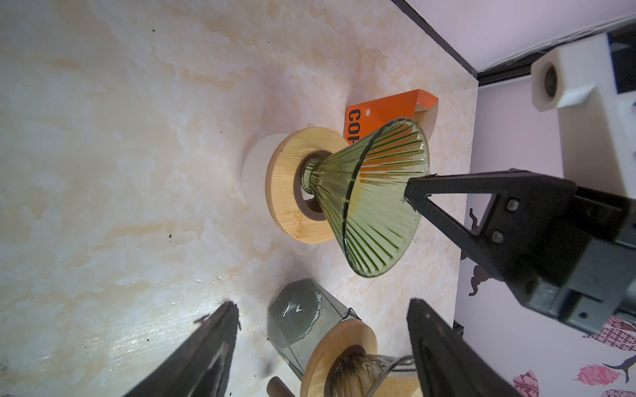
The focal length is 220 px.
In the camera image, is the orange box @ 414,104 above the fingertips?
yes
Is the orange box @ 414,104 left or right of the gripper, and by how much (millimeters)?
right 109 mm
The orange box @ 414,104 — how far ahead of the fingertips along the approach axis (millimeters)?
207 mm
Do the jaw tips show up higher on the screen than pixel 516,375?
yes
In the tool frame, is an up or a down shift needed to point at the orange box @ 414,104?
up
